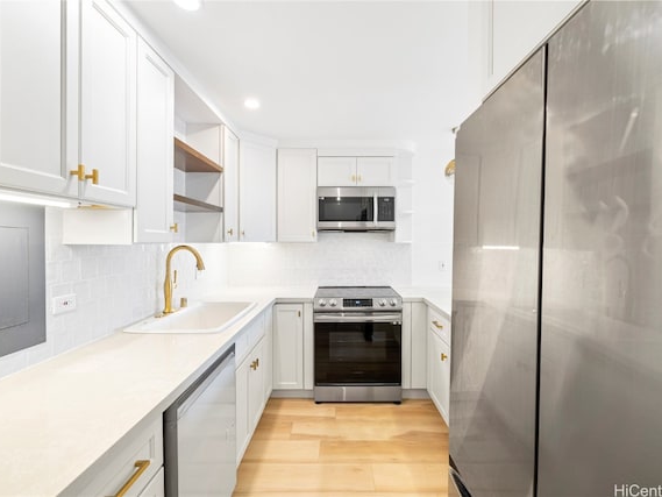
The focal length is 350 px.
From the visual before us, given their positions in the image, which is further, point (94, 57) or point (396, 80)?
point (396, 80)

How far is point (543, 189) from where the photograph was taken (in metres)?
0.59

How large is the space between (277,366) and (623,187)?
2.98 metres

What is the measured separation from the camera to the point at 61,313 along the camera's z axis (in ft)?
4.77

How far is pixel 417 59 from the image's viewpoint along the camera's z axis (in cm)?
183

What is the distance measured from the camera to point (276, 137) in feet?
10.9

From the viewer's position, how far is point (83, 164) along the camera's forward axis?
3.87 ft

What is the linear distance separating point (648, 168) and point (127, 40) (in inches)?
69.6

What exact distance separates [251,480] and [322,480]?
0.41 metres

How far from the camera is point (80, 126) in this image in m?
1.16

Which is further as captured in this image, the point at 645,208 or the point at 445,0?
the point at 445,0

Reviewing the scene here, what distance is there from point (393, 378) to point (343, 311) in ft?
2.36

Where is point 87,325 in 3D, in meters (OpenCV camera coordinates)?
(-1.11, 0.35, 1.61)

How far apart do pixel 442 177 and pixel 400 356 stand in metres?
1.85

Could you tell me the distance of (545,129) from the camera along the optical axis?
59 cm

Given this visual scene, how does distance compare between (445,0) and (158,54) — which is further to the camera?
(158,54)

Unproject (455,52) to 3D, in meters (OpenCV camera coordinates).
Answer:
(0.63, -0.99, 1.75)

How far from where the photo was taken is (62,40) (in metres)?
1.08

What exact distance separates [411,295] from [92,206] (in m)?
2.49

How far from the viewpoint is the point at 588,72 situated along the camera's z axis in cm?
49

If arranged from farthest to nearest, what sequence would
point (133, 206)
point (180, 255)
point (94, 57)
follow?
point (180, 255) > point (133, 206) > point (94, 57)

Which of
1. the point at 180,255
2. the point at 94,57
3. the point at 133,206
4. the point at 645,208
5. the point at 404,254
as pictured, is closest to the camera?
the point at 645,208

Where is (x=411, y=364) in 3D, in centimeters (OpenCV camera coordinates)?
(70, 101, 301)
